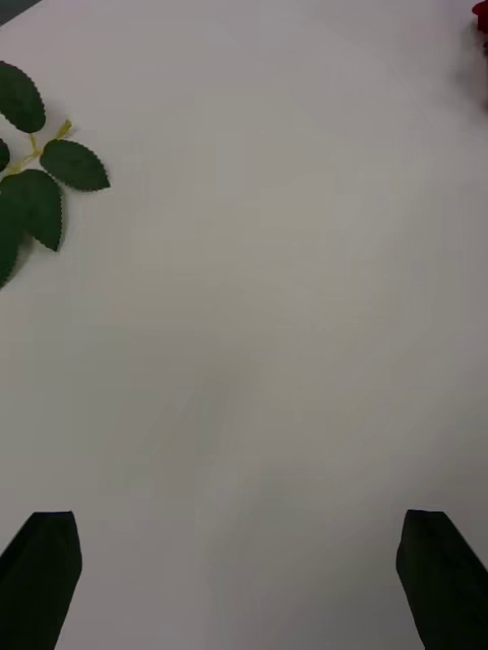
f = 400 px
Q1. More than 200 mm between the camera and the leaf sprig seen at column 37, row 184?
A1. Yes.

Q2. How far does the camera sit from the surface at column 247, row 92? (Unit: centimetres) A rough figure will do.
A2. About 29 cm.

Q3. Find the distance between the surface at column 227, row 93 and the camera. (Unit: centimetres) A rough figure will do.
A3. About 28 cm.

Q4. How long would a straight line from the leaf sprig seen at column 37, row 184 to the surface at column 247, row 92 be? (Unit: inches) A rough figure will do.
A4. About 6 in.

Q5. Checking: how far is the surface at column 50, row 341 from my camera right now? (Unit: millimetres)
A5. About 223 mm.

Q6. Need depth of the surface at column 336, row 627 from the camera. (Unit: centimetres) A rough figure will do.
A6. About 19 cm.

